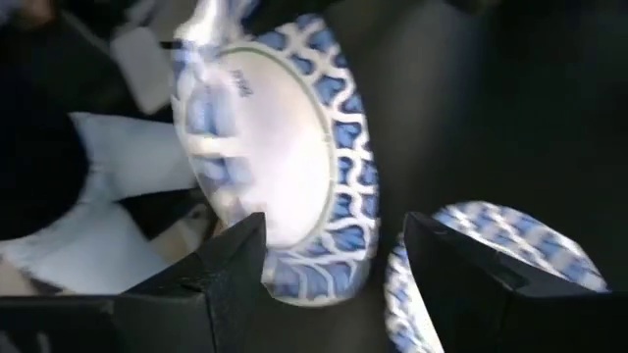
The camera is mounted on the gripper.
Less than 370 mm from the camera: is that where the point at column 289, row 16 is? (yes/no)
Yes
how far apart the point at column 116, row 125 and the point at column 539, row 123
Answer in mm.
817
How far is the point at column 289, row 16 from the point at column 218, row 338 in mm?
173
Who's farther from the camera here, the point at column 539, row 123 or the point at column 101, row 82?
point at column 101, row 82
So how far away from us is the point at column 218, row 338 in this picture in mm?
65
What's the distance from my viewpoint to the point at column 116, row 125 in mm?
739
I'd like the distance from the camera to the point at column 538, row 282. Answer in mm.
61
